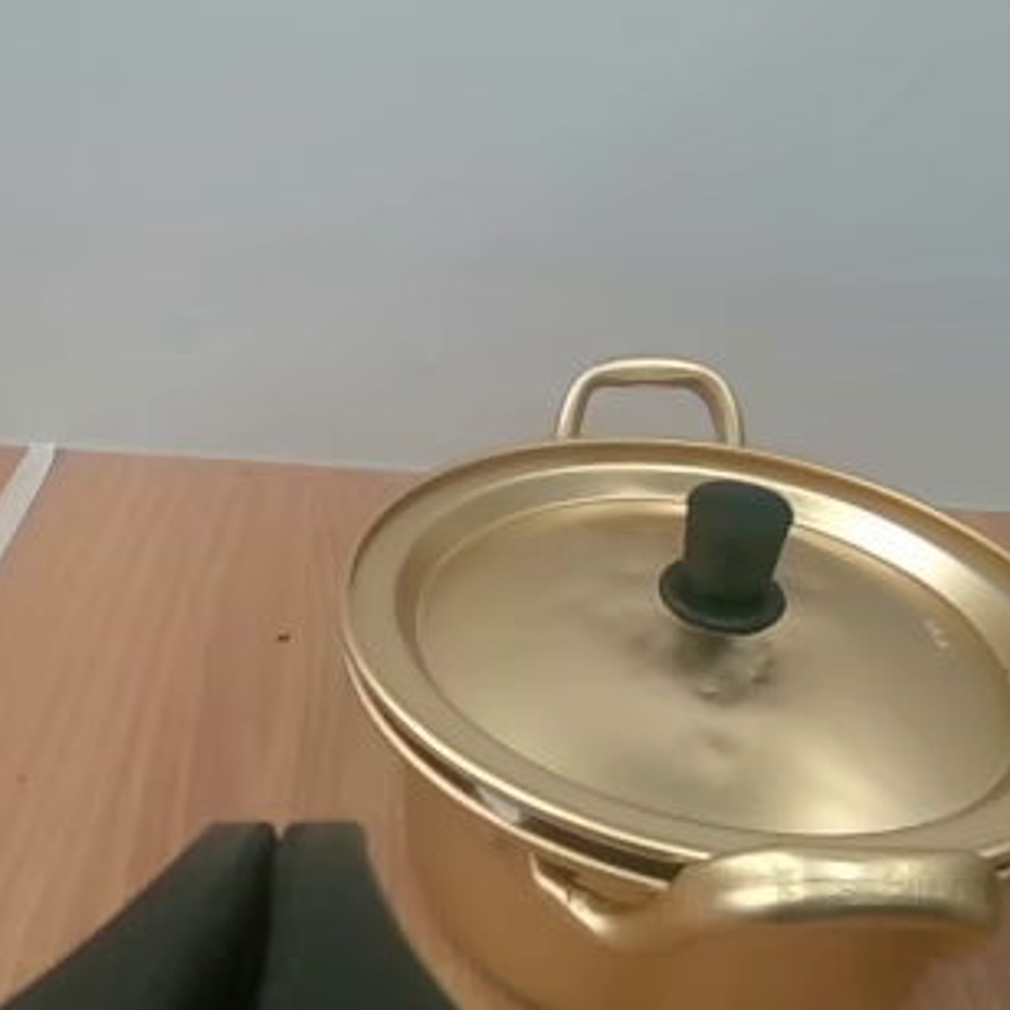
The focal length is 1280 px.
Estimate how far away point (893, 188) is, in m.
0.433
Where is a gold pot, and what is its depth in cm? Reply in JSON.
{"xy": [732, 719], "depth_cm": 26.1}
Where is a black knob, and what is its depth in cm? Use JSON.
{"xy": [719, 588], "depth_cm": 28.2}
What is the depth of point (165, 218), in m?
0.446
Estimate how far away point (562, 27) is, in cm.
40.9
